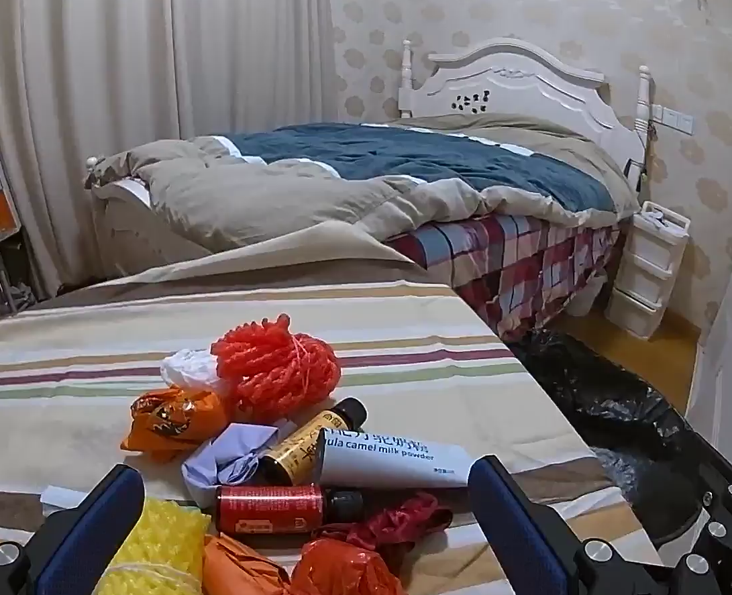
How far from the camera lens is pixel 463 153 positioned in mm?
1305

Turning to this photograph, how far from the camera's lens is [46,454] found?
7.51 inches

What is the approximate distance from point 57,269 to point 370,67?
2.28m

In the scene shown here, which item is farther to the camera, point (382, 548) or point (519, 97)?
point (519, 97)

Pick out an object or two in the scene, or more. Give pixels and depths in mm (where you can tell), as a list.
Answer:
- yellow foam fruit net [148,585]
- orange printed wrapper [172,424]: 192 mm
- white camel-milk-powder tube [393,455]: 193 mm
- black cap [345,507]: 175 mm
- gold-labelled dark bottle [312,445]
- crumpled pale lilac paper [225,458]: 193 mm

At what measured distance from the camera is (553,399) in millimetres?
460

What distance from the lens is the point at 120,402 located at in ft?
0.80

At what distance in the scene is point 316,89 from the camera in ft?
7.61

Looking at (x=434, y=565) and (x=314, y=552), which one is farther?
(x=434, y=565)

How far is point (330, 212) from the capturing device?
522mm

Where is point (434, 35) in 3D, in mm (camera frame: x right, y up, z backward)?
(505, 1699, -2261)

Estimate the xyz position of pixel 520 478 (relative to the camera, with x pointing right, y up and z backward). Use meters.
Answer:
(0.094, -0.101, -0.213)

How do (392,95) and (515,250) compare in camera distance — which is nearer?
(515,250)

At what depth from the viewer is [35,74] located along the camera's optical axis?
115.8cm

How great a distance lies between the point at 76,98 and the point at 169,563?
6.498 ft

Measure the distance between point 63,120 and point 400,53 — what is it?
6.733ft

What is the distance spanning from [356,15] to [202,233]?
252.3 centimetres

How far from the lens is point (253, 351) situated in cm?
22.4
